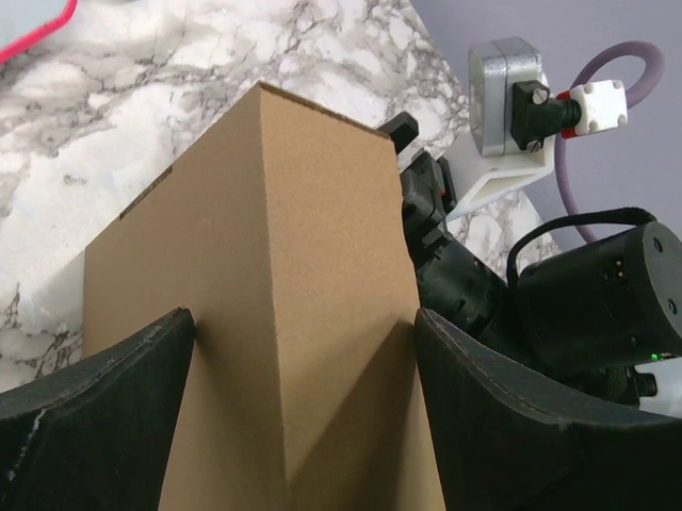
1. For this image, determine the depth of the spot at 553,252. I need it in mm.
702 millimetres
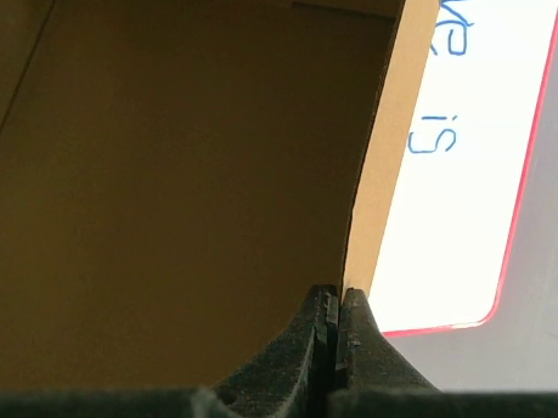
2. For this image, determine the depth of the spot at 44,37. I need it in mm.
255 millimetres
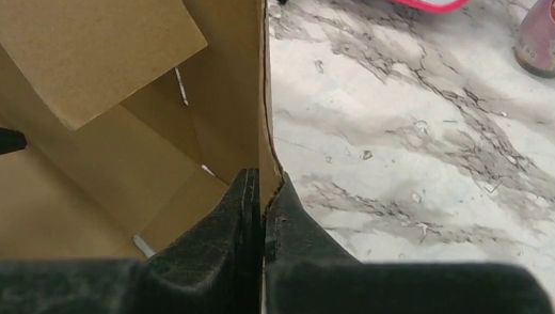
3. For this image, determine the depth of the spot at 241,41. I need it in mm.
150 millimetres
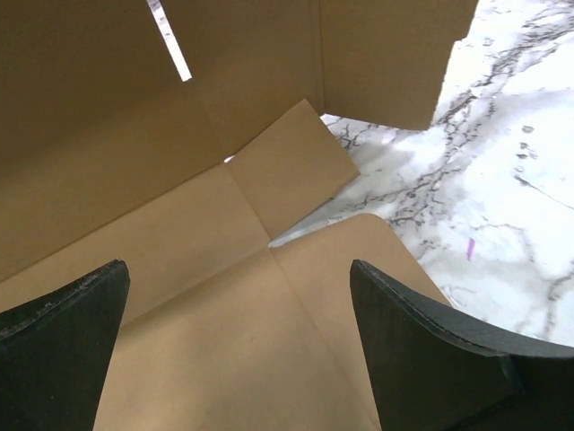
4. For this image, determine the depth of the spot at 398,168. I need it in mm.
223 millimetres
